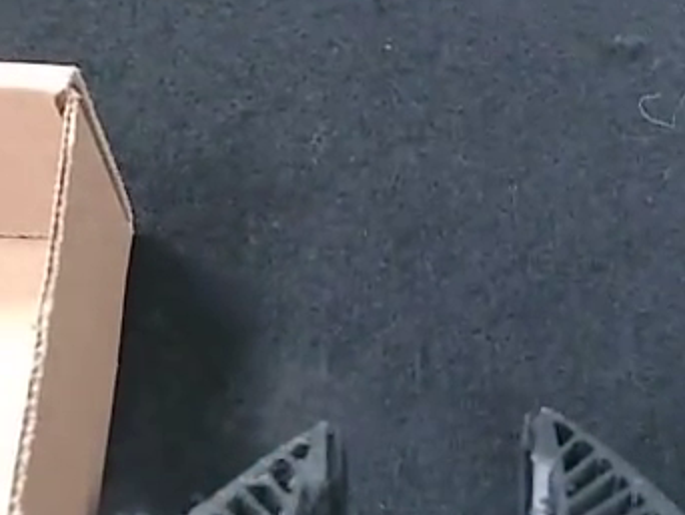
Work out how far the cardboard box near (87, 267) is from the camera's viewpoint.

Depth: 18.0 centimeters.

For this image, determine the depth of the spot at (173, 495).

18.8 centimeters.

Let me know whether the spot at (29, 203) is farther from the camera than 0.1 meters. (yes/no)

Yes

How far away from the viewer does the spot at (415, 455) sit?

About 19.2 centimeters from the camera.

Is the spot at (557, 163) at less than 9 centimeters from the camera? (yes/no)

No

